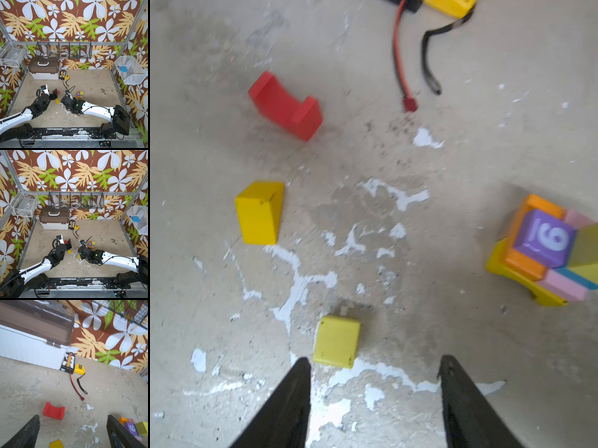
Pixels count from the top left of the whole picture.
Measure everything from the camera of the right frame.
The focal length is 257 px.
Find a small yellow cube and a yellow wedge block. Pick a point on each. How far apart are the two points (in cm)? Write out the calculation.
Small yellow cube: pixel (337, 341), depth: about 18.5 cm
Yellow wedge block: pixel (259, 212), depth: about 21.5 cm
Offset in the image plane: about 11.3 cm
Depth offset = 21.5 - 18.5 = 3.0 cm
Distance = sqrt(offset in the image plane^2 + depth offset^2) = sqrt(11.3^2 + 3.0^2) = 11.7 cm
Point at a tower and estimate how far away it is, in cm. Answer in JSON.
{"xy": [563, 252], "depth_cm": 17.6}
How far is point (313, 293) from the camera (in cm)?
22.2
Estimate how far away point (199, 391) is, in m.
0.200
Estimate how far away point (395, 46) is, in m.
0.287
